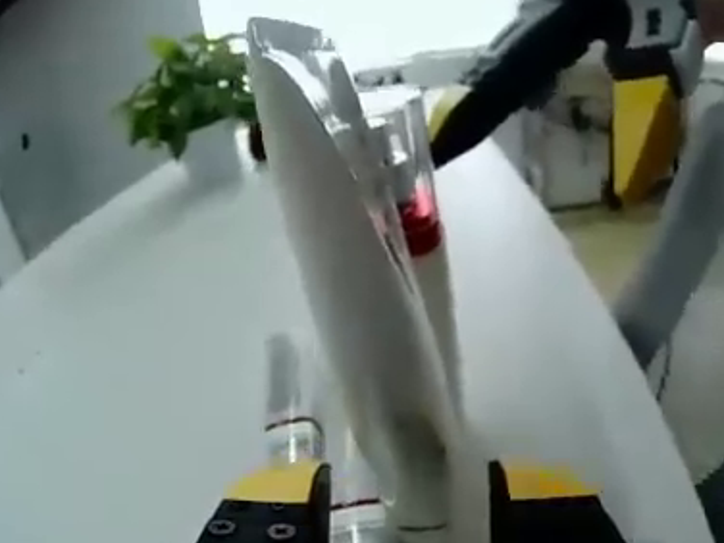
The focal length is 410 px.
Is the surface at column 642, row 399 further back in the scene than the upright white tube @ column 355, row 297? Yes.
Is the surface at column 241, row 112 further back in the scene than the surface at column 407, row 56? No.
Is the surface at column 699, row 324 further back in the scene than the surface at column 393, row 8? No.
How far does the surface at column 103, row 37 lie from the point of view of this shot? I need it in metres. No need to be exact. 1.8
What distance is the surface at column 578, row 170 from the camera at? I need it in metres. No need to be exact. 1.9
